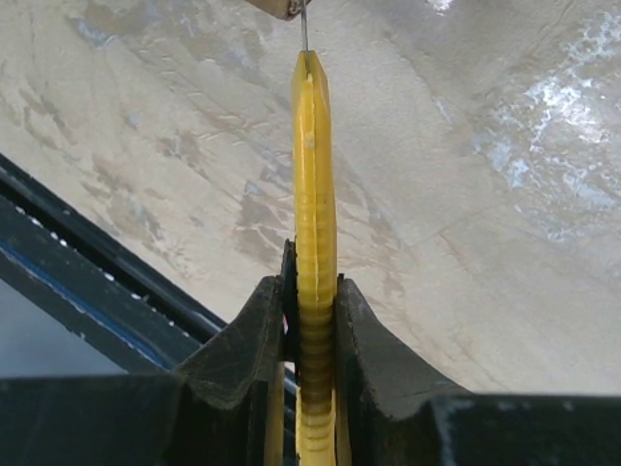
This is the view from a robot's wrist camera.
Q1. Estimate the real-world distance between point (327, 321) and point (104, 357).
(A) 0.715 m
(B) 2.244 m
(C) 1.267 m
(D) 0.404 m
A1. D

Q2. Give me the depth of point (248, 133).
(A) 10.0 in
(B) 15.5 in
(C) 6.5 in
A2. A

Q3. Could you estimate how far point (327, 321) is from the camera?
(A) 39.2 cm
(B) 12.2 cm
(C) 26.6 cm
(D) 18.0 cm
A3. B

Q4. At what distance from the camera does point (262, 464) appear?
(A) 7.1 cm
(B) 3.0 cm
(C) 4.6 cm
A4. A

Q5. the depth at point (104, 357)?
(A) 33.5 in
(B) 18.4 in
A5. B

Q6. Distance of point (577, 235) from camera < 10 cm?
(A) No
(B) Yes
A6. A

